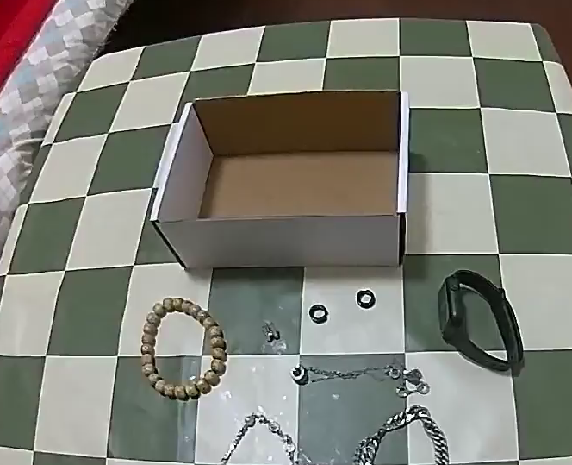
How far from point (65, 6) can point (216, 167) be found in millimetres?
475

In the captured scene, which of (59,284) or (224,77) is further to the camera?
(224,77)

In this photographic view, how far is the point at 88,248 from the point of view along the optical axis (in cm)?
47.2

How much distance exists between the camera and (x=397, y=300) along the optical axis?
0.386m

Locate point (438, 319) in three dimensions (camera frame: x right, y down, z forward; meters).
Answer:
(0.110, 0.063, 0.372)

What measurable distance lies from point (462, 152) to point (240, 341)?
24.8 cm

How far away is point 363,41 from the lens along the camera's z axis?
21.77 inches

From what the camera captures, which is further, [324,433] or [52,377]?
[52,377]

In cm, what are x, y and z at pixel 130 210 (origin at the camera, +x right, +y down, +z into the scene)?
(-14.6, -2.4, 48.4)

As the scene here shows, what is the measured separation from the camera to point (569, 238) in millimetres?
387

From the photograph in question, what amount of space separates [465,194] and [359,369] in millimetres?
174

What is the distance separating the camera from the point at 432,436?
0.327 m

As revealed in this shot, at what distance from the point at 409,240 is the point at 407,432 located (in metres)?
0.152

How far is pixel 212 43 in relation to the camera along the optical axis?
1.961 ft

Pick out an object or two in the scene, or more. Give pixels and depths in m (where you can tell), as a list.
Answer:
- black wristband (481, 318): 0.366 m
- ring (366, 292)
- empty white cardboard box (293, 241): 0.386 m
- wooden bead bracelet (183, 347)
- green-and-white checked table (85, 228): 0.485 m
- thin silver chain (267, 461)

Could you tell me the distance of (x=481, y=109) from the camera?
0.475 m

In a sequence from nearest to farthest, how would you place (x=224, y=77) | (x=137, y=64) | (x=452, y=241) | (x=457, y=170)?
(x=452, y=241) → (x=457, y=170) → (x=224, y=77) → (x=137, y=64)

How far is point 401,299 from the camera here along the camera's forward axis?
0.386 m
